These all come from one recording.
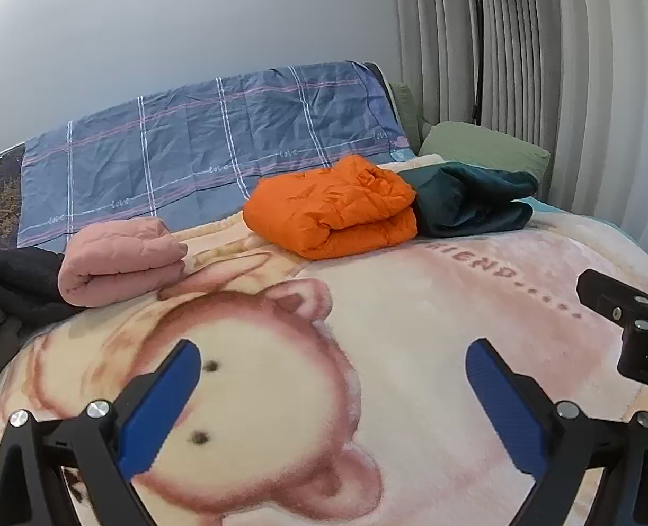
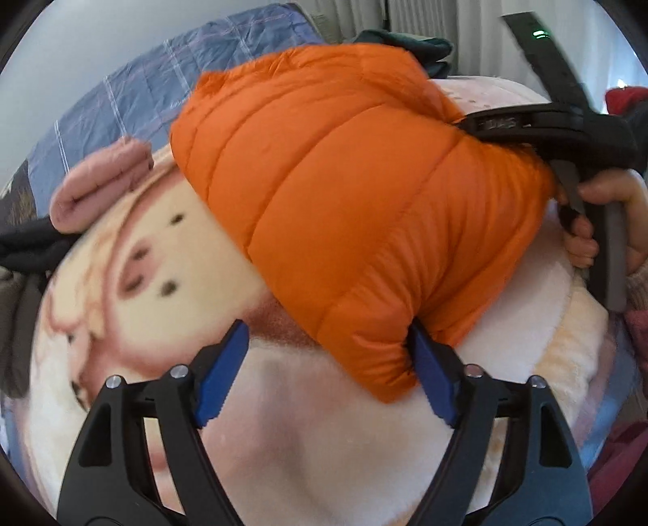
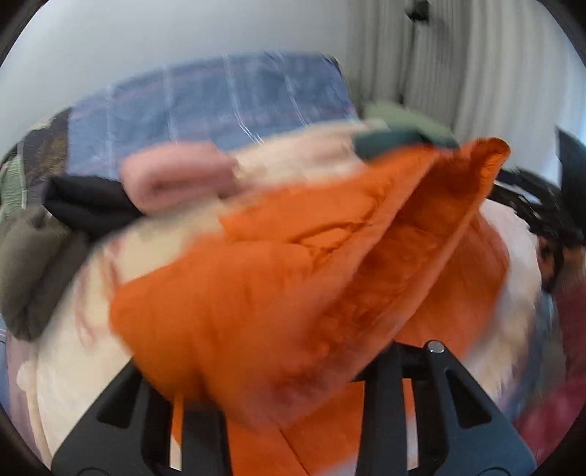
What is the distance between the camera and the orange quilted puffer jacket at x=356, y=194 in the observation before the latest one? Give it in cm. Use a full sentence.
Relative to the camera, the orange quilted puffer jacket at x=356, y=194 in the observation before the latest one sits at a depth of 9.5 centimetres.

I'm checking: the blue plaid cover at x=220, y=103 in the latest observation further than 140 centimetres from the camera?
no

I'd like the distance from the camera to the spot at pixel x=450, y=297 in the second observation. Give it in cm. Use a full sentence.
The camera's distance to the spot at pixel x=450, y=297 in the second observation comes out to 10.5 centimetres.

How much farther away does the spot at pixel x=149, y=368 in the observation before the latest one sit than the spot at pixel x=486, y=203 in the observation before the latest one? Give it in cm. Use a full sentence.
How much farther the spot at pixel x=149, y=368 in the observation before the latest one is than the spot at pixel x=486, y=203 in the observation before the latest one from the camera: 4.0 centimetres.

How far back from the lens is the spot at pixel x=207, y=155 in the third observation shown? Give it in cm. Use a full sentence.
The spot at pixel x=207, y=155 in the third observation shown lies at roughly 40.5 centimetres from the camera.

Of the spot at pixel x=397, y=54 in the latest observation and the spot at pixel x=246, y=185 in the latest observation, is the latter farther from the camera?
no

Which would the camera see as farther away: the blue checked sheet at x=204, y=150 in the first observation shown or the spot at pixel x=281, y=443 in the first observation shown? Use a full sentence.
Seen from the camera, of the blue checked sheet at x=204, y=150 in the first observation shown and the spot at pixel x=281, y=443 in the first observation shown the further one is the blue checked sheet at x=204, y=150 in the first observation shown.

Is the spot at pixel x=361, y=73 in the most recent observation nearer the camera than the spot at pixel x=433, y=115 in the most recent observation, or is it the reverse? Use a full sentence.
Depth-wise, of the spot at pixel x=361, y=73 in the most recent observation and the spot at pixel x=433, y=115 in the most recent observation, the nearer is the spot at pixel x=433, y=115 in the most recent observation.

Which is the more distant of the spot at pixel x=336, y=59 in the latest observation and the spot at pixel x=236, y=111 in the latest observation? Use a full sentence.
Between the spot at pixel x=336, y=59 in the latest observation and the spot at pixel x=236, y=111 in the latest observation, the more distant from the lens is the spot at pixel x=336, y=59 in the latest observation.

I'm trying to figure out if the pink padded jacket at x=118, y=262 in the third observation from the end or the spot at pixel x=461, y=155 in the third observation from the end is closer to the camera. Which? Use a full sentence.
Of the spot at pixel x=461, y=155 in the third observation from the end and the pink padded jacket at x=118, y=262 in the third observation from the end, the one nearer the lens is the pink padded jacket at x=118, y=262 in the third observation from the end.

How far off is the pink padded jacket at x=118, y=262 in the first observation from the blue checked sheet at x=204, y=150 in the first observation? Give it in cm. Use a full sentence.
The blue checked sheet at x=204, y=150 in the first observation and the pink padded jacket at x=118, y=262 in the first observation sit about 74.7 centimetres from each other.

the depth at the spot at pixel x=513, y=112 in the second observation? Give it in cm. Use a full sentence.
Looking through the camera, the spot at pixel x=513, y=112 in the second observation is about 10.6 centimetres away.

